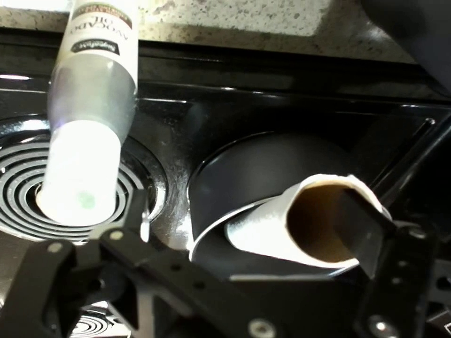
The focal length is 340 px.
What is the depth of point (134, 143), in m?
0.350
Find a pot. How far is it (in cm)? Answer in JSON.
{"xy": [252, 164], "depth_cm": 32.3}
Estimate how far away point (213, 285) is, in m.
0.086
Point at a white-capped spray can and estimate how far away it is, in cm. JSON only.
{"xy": [92, 94], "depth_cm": 18.6}
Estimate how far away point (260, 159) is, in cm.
32.4
